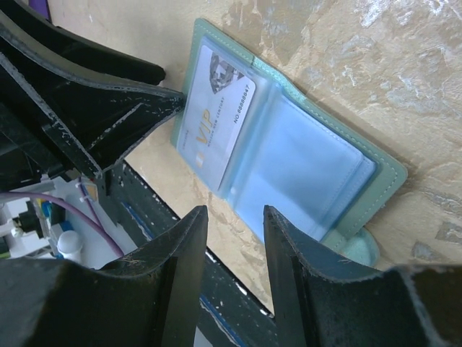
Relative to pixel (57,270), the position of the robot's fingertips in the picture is higher.
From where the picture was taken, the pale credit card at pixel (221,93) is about 17.9 centimeters away.
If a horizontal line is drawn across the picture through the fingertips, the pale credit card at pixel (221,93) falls above it.
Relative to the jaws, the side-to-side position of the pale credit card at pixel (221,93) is 0.8 centimeters to the left.
